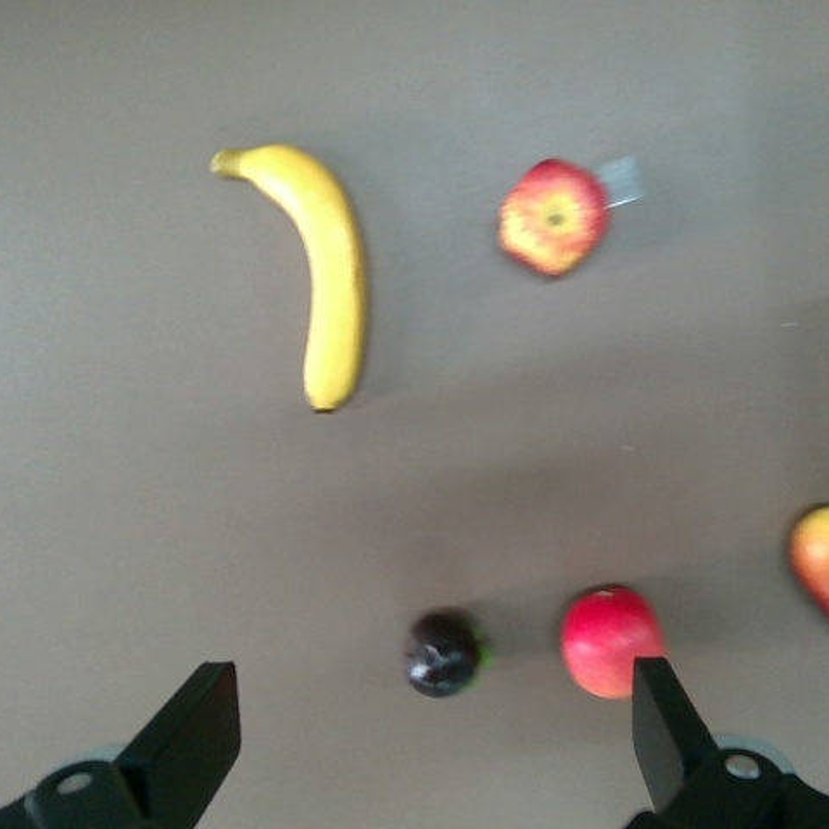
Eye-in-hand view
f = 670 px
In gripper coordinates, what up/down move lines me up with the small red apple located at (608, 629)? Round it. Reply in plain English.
The up/down offset of the small red apple located at (608, 629) from the tool axis, in the end effector's frame, is 12 cm down.
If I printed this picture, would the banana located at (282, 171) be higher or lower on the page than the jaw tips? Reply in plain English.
In the picture, the banana located at (282, 171) appears higher than the jaw tips.
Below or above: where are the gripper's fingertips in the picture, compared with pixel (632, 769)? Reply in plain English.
The gripper's fingertips appear above pixel (632, 769) in the picture.
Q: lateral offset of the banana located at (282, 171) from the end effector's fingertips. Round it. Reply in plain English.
With respect to the gripper tips, the lateral displacement of the banana located at (282, 171) is 12 cm left.
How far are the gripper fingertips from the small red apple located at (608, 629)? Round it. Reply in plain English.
The separation between the fingertips and the small red apple located at (608, 629) measures 35 cm.
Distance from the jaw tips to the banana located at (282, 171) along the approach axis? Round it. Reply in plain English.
The forward offset of the banana located at (282, 171) from the gripper's fingertips along the approach axis is 30 cm.
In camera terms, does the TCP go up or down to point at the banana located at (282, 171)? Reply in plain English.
In the wrist camera image, pointing straight at the banana located at (282, 171) requires the gripper to move up.
